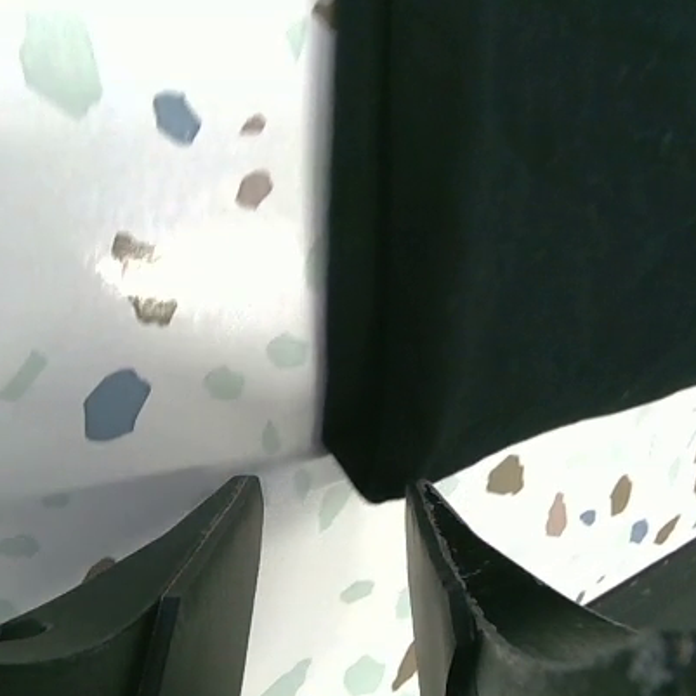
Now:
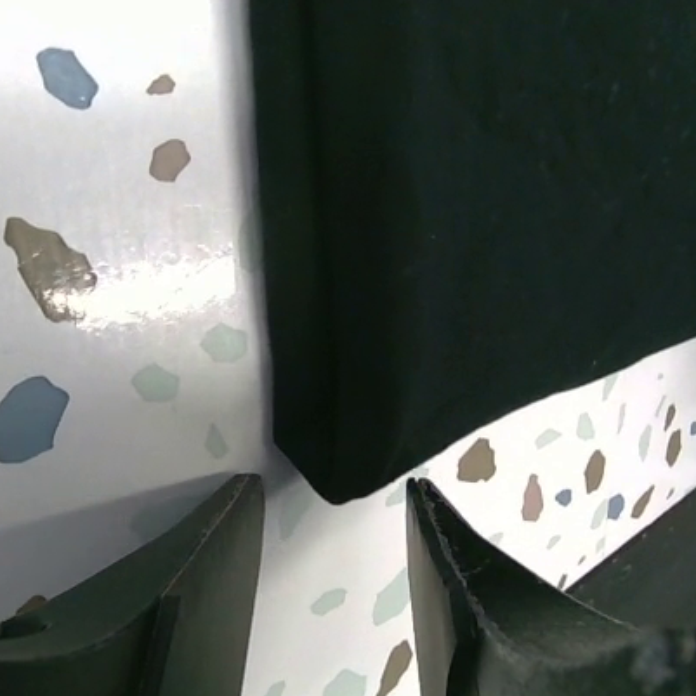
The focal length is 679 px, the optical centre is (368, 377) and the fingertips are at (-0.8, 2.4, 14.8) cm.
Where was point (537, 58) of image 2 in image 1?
[590, 111]
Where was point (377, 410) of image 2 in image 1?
[416, 423]
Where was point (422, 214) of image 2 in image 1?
[471, 251]
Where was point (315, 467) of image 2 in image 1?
[357, 468]
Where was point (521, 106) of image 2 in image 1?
[572, 155]
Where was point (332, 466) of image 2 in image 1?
[372, 469]
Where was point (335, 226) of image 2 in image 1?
[393, 256]
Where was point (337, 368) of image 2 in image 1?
[384, 382]
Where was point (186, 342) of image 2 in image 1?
[254, 349]
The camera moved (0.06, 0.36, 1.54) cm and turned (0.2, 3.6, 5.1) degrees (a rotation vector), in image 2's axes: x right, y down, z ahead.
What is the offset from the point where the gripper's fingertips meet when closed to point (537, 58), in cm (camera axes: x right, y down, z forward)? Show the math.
Match in image 1: (590, 111)
Lens distortion: small
Without the rotation = (590, 111) rotated by (-0.2, -3.6, -5.1) degrees = (520, 102)
Parallax in y = 102 − 58 = 44 px
Pixels from centre = 102 − 377 = -275 px
Depth = (focal length × move down − pixels from centre × move ahead) ÷ parallax = (679 × 0.36 − (-275) × 1.54) ÷ 44 = (244.44 − (-423.5)) ÷ 44 = 667.94 ÷ 44 = 15.2 cm
Right of the camera = (x − centre x) × depth ÷ focal length = (537 − 368) × 15.2 ÷ 679 = 3.8 cm
Down from the camera = (y − centre y) × depth ÷ focal length = (58 − 377) × 15.2 ÷ 679 = -7.1 cm
From the fingertips = (right, down, depth) − fingertips = (3.8, -7.1, 15.2) − (-0.8, 2.4, 14.8) = (4.6, -9.5, 0.4) cm
Would the fingertips close on that exact spot? no
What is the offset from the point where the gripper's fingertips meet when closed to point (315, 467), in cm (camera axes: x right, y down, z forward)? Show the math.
Match in image 1: (357, 468)
Lens distortion: small
Without the rotation = (357, 468) rotated by (-0.2, -3.6, -5.1) degrees = (323, 473)
Parallax in x = 323 − 315 = 8 px, too small to triangulate
Estimated depth ≈ 15.4 cm
Right of the camera = (x − centre x) × depth ÷ focal length = (315 − 368) × 15.4 ÷ 679 = -1.2 cm
Down from the camera = (y − centre y) × depth ÷ focal length = (467 − 377) × 15.4 ÷ 679 = 2.0 cm
From the fingertips = (right, down, depth) − fingertips = (-1.2, 2.0, 15.4) − (-0.8, 2.4, 14.8) = (-0.4, -0.4, 0.6) cm
Would the fingertips close on that exact spot? maybe
